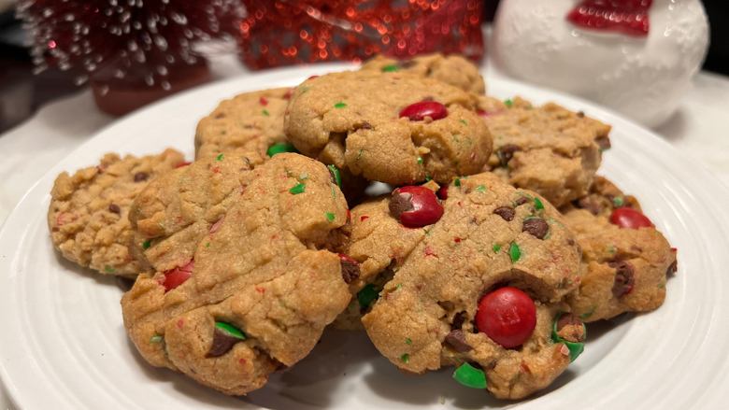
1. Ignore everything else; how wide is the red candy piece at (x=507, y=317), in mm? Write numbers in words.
Fourteen millimetres.
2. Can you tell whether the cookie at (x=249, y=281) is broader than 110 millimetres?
No.
